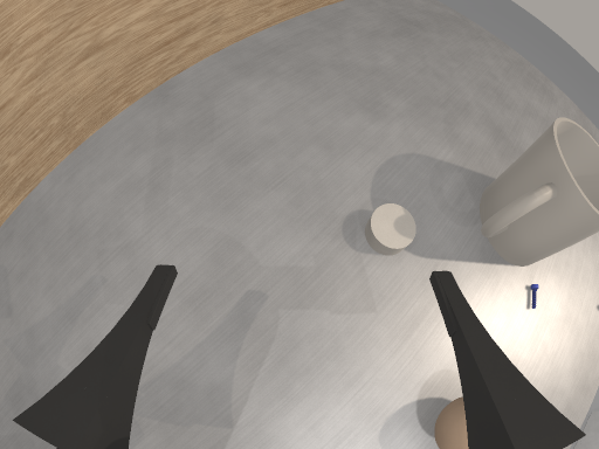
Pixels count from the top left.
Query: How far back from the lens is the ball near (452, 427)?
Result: Close to 120 mm.
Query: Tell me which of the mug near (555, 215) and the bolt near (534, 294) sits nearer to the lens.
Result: the mug
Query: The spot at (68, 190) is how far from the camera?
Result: Looks like 199 mm.
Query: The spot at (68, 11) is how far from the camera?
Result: Depth: 189 mm.
